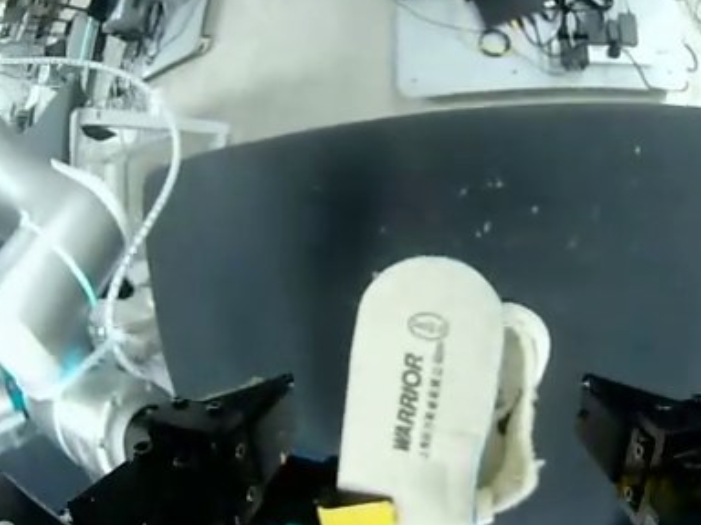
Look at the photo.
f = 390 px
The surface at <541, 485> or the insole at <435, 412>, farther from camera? surface at <541, 485>
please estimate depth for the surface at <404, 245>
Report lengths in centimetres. 35.5
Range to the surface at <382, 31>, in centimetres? 106.2
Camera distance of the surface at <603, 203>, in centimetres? 26.0
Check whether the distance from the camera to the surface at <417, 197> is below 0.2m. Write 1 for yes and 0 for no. 0
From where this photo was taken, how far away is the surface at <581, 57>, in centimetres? 69.6
